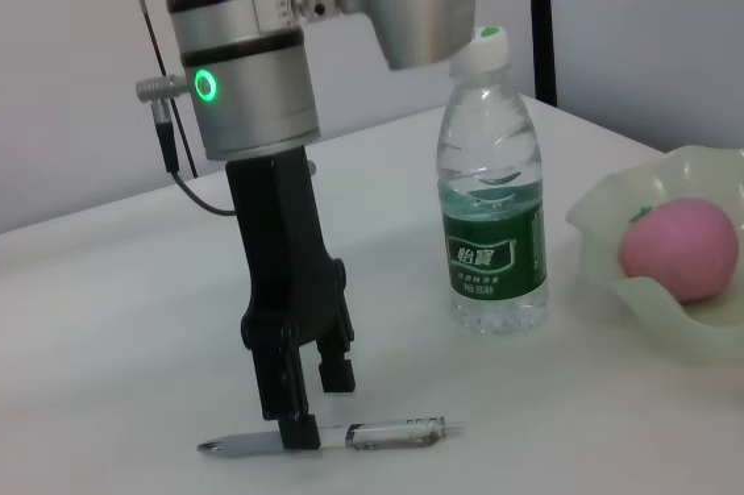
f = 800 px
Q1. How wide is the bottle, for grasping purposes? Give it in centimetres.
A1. around 5.8 cm

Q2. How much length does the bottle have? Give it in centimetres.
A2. around 17.8 cm

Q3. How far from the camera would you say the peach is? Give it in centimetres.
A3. around 45.6 cm

